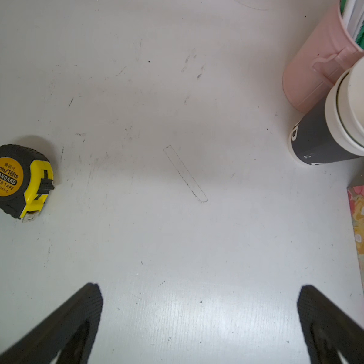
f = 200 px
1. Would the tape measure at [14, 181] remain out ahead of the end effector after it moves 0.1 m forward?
Yes.
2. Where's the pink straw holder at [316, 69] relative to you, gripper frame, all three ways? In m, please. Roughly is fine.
Right 0.14 m, then up 0.09 m, then forward 0.21 m.
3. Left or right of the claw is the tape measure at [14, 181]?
Left.
